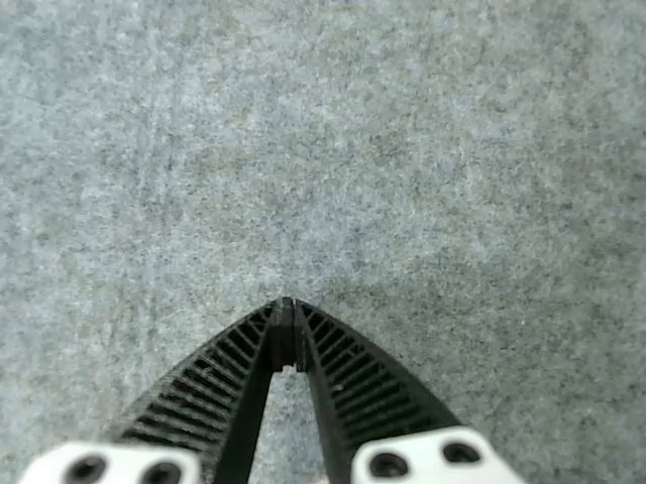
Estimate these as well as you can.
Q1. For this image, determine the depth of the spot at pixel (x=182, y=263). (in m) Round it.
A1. 0.12 meters

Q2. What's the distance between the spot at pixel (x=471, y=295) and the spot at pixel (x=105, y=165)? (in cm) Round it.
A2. 10 centimeters

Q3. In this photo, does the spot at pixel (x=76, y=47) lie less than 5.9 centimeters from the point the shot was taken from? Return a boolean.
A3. False

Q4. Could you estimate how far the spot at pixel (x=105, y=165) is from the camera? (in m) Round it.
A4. 0.13 meters

